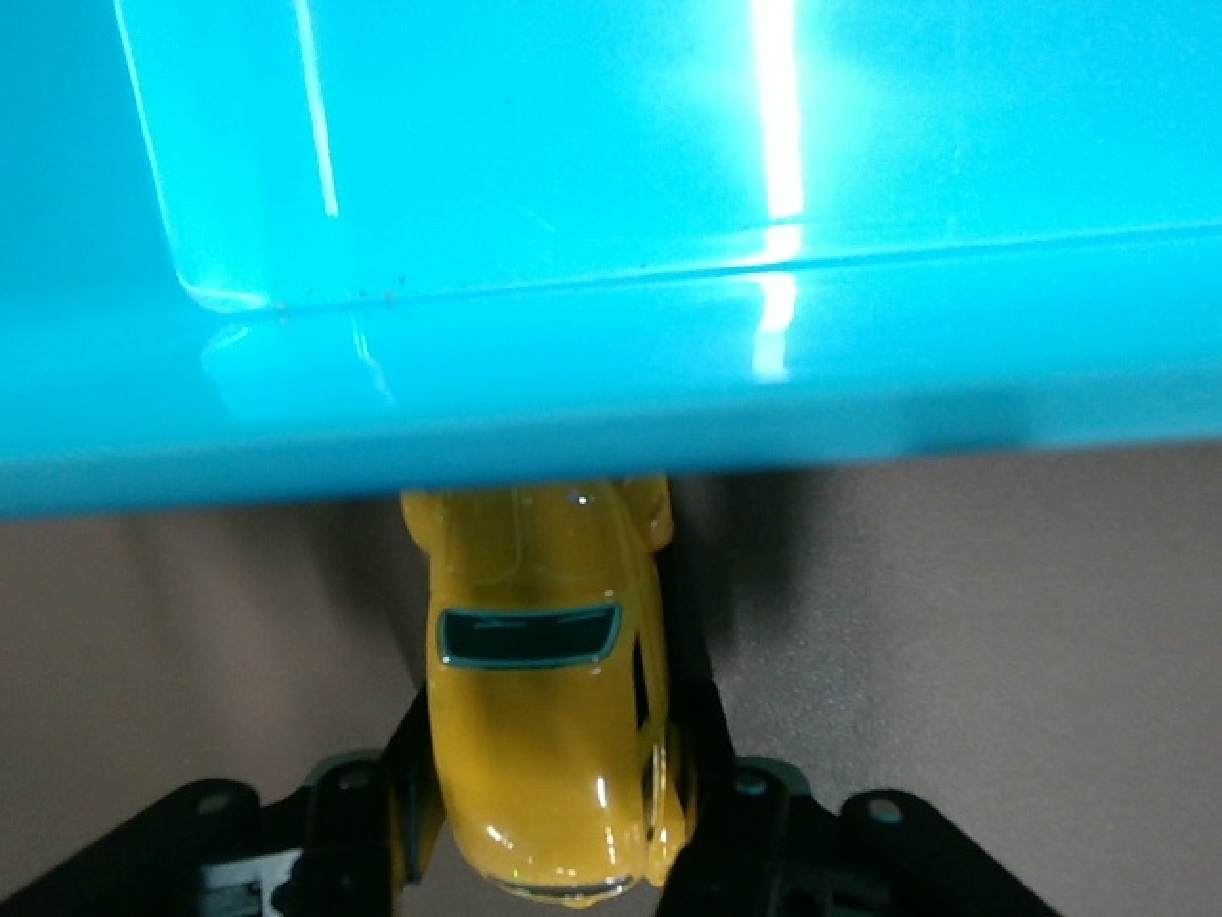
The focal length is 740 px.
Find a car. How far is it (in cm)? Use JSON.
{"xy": [545, 709], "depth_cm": 11.8}
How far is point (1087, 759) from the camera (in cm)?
15.3
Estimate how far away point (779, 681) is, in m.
0.15
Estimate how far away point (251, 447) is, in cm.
14.5
